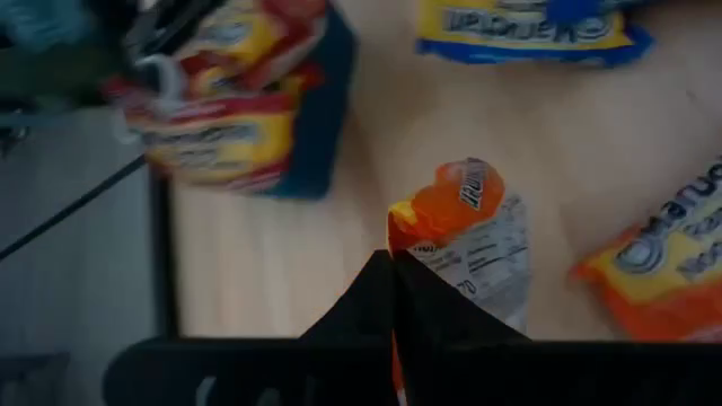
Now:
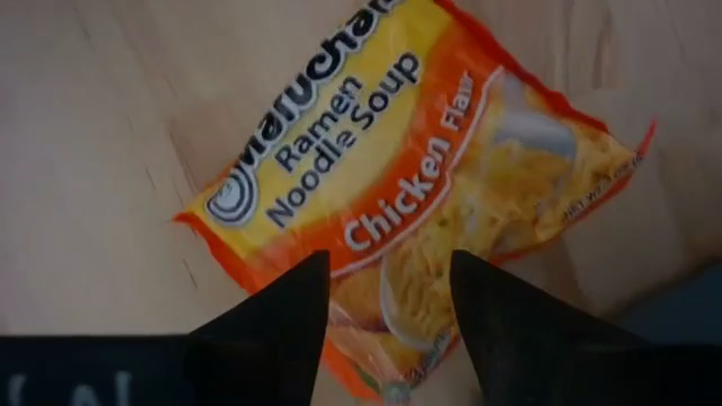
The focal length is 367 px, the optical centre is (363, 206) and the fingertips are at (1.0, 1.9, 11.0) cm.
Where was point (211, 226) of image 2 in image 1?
[613, 275]
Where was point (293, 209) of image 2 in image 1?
[702, 267]
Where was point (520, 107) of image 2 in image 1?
out of view
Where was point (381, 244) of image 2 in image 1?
out of view
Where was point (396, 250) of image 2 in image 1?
out of view
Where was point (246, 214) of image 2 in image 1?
[653, 268]
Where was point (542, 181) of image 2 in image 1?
out of view
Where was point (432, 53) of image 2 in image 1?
out of view
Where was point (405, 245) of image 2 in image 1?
out of view
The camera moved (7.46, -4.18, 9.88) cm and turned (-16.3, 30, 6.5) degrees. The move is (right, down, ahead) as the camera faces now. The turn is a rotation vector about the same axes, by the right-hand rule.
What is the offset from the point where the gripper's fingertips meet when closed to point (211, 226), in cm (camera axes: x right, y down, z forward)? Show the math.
Same point in image 1: (613, 275)
Lens distortion: small
With the camera's turn undone = (613, 275) rotated by (16.3, -30, -6.5) degrees = (389, 151)
Parallax in x = 389 - 211 = 178 px
Pixels from centre = 389 - 363 = 26 px
Depth = (focal length * move right - pixels from centre * move ahead) / parallax = (367 * 7.46 - 26 * 9.88) / 178 = (2737.82 - 256.88) / 178 = 2480.94 / 178 = 13.9 cm
Right of the camera = (x - centre x) * depth / focal length = (211 - 363) * 13.9 / 367 = -5.8 cm
Down from the camera = (y - centre y) * depth / focal length = (226 - 206) * 13.9 / 367 = 0.8 cm
Offset = (right, down, depth) - fingertips = (-5.8, 0.8, 13.9) - (1.0, 1.9, 11.0) = (-6.8, -1.1, 2.9) cm
Would closing now pinch that exact spot? no
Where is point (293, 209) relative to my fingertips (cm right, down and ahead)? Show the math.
Same point in image 1: (702, 267)
Lens distortion: small
With the camera's turn undone = (702, 267) rotated by (16.3, -30, -6.5) degrees = (445, 138)
Parallax in x = 445 - 293 = 152 px
Pixels from centre = 445 - 363 = 82 px
Depth = (focal length * move right - pixels from centre * move ahead) / parallax = (367 * 7.46 - 82 * 9.88) / 152 = (2737.82 - 810.16) / 152 = 1927.66 / 152 = 12.7 cm
Right of the camera = (x - centre x) * depth / focal length = (293 - 363) * 12.7 / 367 = -2.4 cm
Down from the camera = (y - centre y) * depth / focal length = (209 - 206) * 12.7 / 367 = 0.1 cm
Offset = (right, down, depth) - fingertips = (-2.4, 0.1, 12.7) - (1.0, 1.9, 11.0) = (-3.4, -1.8, 1.7) cm
Would closing now pinch that exact spot? no
